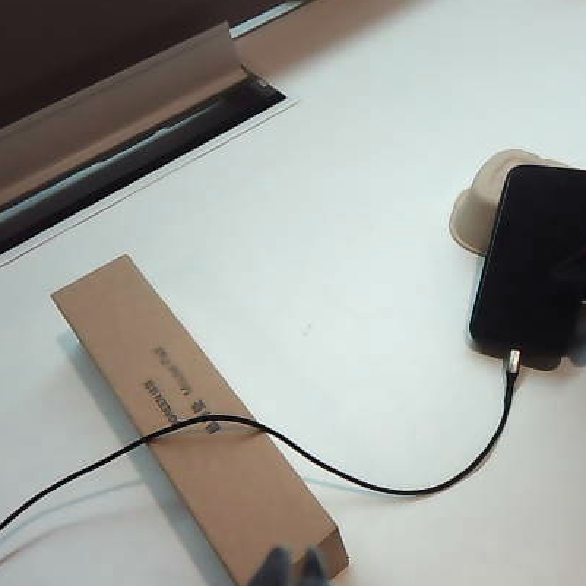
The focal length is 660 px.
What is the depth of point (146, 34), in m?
0.746
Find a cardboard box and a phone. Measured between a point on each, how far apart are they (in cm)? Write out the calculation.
Cardboard box: at (247, 497), depth ≈ 41.6 cm
Phone: at (526, 310), depth ≈ 53.5 cm
Difference across the image ≈ 23.6 cm
Depth difference = 53.5 − 41.6 = 11.9 cm
Total distance = √(difference across the image² + depth difference²) = √(23.6² + 11.9²) = 26.4 cm
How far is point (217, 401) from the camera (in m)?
0.458
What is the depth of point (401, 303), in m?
0.586
